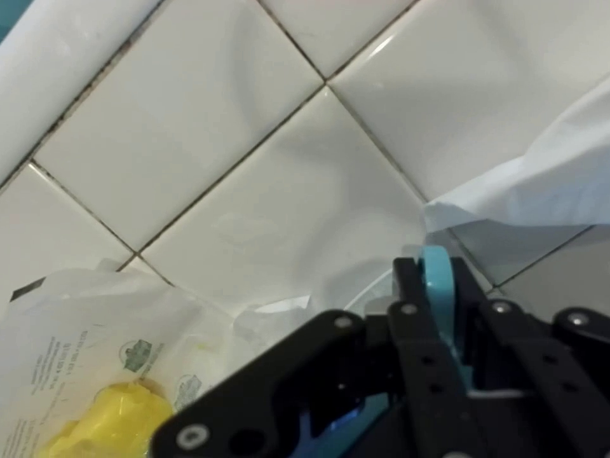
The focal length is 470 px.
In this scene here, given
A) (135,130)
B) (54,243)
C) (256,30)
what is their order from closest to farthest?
(256,30) < (135,130) < (54,243)

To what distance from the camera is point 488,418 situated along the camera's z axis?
8.5cm

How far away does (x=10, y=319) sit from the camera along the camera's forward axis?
0.192 meters

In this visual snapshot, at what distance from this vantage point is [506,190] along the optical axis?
0.137 metres

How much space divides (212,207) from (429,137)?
0.092 metres

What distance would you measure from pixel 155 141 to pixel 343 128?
0.074 m

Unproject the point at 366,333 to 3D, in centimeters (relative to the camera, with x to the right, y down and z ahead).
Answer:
(1.6, 2.7, 12.0)

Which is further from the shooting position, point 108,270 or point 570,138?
point 108,270

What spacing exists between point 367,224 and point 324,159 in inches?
1.27

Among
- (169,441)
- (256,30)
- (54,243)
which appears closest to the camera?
(169,441)

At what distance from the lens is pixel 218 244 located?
0.204 m

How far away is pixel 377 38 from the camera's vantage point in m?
0.162

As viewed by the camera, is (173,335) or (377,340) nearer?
(377,340)

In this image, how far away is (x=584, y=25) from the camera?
0.150m

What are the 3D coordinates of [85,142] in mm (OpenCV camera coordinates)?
(-87, -34, 195)

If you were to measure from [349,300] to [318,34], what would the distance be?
10.9 centimetres

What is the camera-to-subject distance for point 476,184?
153 millimetres

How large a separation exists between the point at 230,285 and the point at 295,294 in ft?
0.096

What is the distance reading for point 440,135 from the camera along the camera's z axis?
172mm

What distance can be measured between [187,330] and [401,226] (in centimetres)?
10.9

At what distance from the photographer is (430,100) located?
167 mm

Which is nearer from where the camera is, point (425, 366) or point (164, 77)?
point (425, 366)

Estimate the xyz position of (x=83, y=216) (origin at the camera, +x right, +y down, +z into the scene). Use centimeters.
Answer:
(-9.4, -0.5, 20.8)
